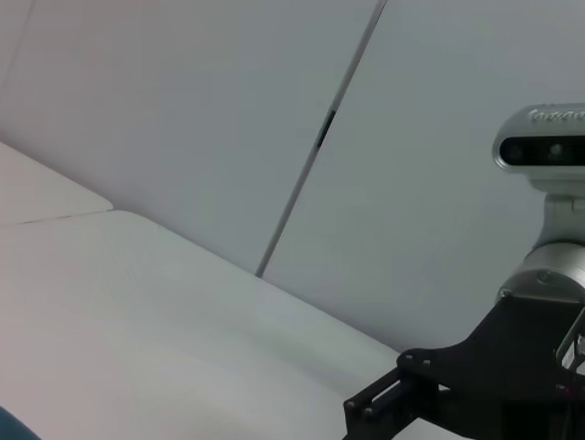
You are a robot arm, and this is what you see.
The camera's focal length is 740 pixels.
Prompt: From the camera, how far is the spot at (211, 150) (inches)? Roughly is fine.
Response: about 33 inches

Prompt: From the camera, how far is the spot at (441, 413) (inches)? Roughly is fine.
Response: about 13 inches

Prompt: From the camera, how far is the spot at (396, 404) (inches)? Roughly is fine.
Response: about 13 inches

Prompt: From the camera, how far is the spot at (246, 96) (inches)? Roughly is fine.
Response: about 33 inches

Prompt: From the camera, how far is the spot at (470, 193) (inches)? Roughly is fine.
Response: about 31 inches

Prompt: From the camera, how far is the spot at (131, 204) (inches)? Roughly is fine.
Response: about 35 inches

